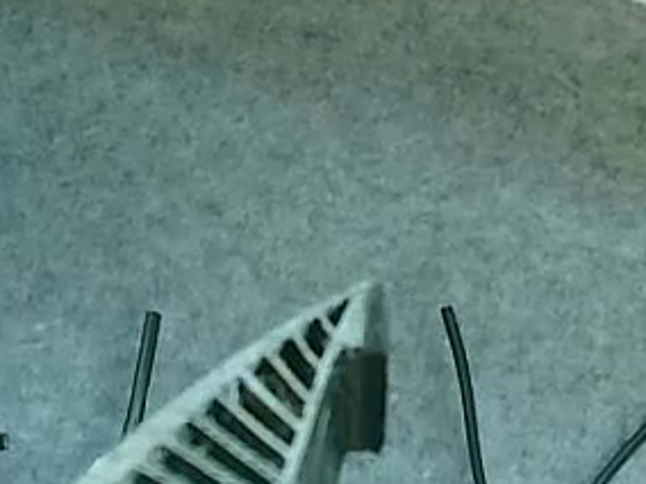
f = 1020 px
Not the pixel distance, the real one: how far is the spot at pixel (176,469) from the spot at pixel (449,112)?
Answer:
The distance is about 337 millimeters.
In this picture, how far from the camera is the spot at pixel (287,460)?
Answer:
It's roughly 103 millimeters from the lens.
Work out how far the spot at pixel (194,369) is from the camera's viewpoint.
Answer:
Approximately 383 millimeters.
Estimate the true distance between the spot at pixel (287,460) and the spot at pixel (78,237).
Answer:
Roughly 315 millimeters.
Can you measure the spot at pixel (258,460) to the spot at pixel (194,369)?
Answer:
Approximately 284 millimeters.
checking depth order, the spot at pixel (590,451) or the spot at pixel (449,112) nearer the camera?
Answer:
The nearer one is the spot at pixel (590,451).
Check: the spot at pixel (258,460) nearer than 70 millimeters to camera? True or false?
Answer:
False
